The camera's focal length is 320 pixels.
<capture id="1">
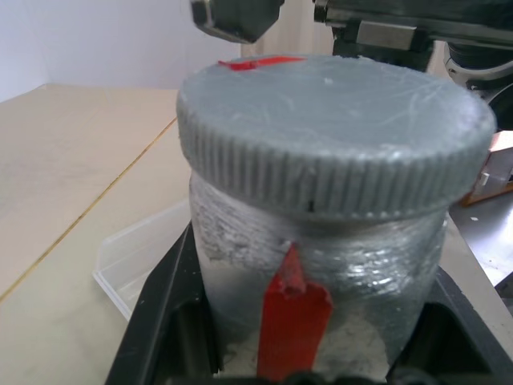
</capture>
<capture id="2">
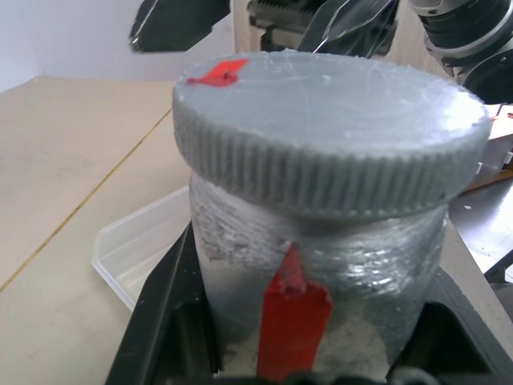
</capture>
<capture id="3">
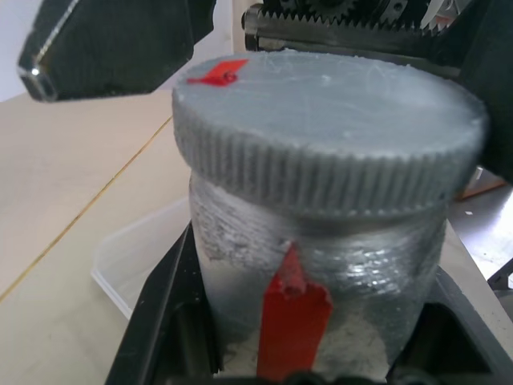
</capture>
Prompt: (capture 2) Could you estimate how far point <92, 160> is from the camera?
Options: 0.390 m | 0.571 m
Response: 0.390 m

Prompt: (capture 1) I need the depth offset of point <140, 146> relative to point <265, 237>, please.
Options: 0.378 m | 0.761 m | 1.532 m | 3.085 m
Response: 0.378 m

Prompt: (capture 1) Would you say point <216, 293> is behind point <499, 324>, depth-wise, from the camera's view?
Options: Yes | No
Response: No

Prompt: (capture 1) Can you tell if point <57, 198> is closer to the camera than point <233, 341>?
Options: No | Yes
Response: No

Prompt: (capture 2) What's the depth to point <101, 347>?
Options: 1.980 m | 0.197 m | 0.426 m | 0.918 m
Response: 0.197 m

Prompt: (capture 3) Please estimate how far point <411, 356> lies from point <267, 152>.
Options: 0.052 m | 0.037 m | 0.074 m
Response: 0.052 m

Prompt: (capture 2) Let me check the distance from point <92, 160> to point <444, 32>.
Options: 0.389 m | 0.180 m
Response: 0.389 m

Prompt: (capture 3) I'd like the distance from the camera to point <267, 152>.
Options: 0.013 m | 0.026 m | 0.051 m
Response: 0.051 m

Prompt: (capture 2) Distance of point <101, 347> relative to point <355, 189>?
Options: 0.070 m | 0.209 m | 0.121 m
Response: 0.209 m

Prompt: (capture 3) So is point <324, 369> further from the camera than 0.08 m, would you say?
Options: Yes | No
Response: No

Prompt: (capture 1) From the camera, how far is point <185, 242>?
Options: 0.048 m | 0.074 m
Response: 0.074 m

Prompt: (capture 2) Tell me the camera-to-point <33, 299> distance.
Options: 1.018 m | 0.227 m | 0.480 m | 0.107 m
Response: 0.227 m

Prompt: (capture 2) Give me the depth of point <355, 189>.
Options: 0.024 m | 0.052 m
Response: 0.052 m

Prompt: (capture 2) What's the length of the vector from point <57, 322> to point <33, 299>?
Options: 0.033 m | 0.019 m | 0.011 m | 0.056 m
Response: 0.033 m

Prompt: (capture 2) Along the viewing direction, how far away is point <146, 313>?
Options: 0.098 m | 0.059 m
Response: 0.059 m

